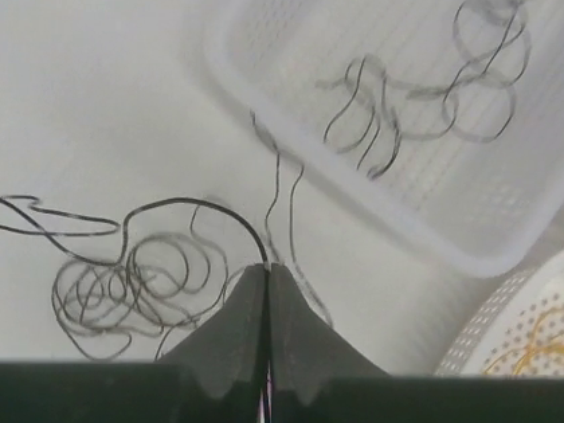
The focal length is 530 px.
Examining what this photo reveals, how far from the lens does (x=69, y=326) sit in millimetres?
403

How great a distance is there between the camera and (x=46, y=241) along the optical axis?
0.405m

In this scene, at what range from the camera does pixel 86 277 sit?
1.338 ft

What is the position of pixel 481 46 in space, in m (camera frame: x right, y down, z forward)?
(0.178, -0.147, 0.473)

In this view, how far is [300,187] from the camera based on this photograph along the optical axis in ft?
1.453

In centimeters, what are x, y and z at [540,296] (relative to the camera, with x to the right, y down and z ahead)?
(23.0, 7.5, 46.9)

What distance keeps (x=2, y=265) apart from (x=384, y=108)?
0.337 meters

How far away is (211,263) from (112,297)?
83 mm

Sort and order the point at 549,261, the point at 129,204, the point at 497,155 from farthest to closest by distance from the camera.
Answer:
the point at 497,155, the point at 129,204, the point at 549,261

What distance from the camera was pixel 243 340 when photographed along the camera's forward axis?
8.9 cm

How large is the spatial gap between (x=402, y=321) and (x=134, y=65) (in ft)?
1.017

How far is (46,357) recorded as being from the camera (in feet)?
1.307

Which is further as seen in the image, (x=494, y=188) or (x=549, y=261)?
(x=494, y=188)

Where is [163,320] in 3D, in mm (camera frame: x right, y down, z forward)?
(-95, 87, 415)

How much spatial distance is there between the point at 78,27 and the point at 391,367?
0.383 metres

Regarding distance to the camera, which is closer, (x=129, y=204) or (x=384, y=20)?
(x=129, y=204)

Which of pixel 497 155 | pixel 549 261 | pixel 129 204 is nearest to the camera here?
pixel 549 261

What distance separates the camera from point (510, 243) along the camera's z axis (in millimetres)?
364

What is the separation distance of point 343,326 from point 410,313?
2.38 inches

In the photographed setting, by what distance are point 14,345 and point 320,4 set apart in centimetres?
37.2

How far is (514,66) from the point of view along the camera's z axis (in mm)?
477

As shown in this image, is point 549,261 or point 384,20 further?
point 384,20

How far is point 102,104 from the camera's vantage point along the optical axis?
1.379ft
